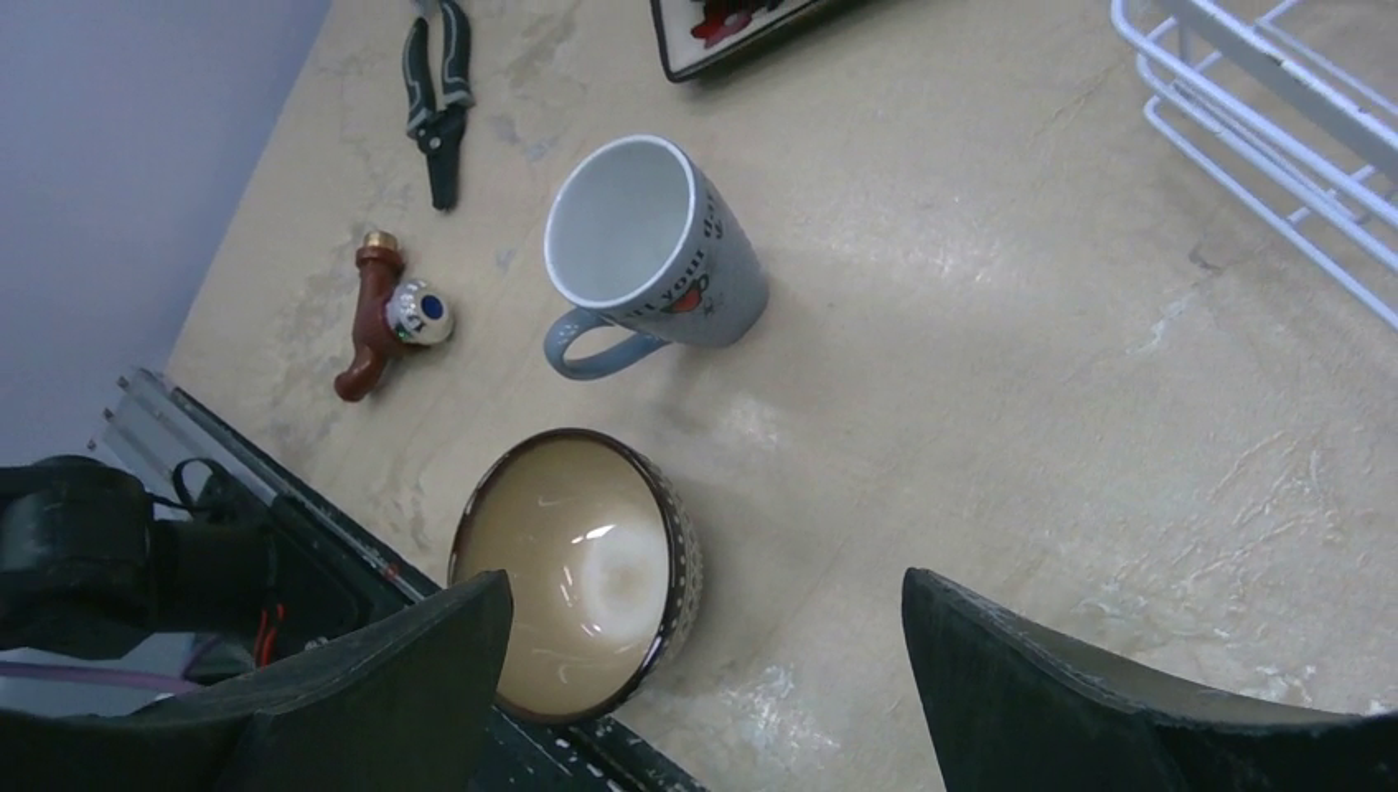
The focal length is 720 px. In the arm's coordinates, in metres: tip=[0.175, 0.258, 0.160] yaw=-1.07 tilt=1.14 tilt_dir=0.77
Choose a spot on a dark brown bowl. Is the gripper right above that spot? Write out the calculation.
Dark brown bowl: pixel (574, 520)
Spot straight below the gripper: (899, 609)
Error right in the image ≈ -0.140 m
Error up in the image ≈ 0.044 m
Image right, in the arm's axes = (cos(yaw), sin(yaw)) = (cos(-1.07), sin(-1.07)) = (0.480, -0.877)
Image up, in the arm's axes = (-sin(yaw), cos(yaw)) = (0.877, 0.480)
Move = error right × image right + error up × image up = -0.140 × (0.480, -0.877) + 0.044 × (0.877, 0.480) = (-0.029, 0.144) m
Target = tip + move = (0.175, 0.258) + (-0.029, 0.144) = (0.146, 0.402) m
Length of the move = √((-0.029)² + 0.144²) = 0.147 m
Lined up (within 0.02 m)? 0.147 ≥ 0.02, so no
